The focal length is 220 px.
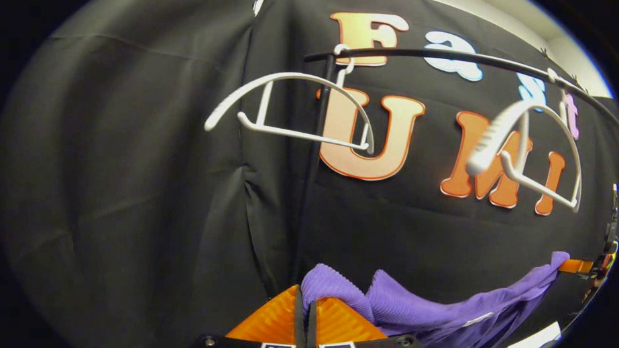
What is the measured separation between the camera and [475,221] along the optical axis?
1.744ft

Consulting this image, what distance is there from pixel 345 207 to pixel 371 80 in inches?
18.57

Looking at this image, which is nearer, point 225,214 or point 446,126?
point 446,126

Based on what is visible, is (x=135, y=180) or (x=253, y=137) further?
(x=253, y=137)

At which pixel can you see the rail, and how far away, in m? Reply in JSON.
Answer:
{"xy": [451, 53], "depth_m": 0.193}

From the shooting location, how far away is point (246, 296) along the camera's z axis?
0.73m

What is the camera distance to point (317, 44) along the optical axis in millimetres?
598

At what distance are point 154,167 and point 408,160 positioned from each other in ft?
2.19

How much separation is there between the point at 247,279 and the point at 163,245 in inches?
18.74

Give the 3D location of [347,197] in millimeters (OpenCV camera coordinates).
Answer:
(125, 86, 679)

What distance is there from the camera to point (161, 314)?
346 mm

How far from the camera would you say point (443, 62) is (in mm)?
504

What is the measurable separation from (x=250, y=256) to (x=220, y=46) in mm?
867

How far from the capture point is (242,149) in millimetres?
697

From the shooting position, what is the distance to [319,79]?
25.3cm

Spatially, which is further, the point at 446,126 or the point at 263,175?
the point at 263,175

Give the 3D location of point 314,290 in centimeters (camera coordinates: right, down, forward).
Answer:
(0.3, 8.2, 11.4)

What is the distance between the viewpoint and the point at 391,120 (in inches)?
22.41
